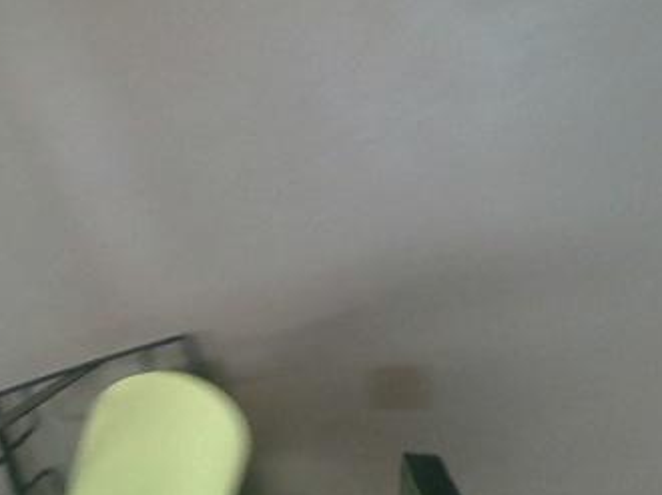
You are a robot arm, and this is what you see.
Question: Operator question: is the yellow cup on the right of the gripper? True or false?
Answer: false

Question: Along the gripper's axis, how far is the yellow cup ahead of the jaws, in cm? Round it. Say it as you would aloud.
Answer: thirteen centimetres

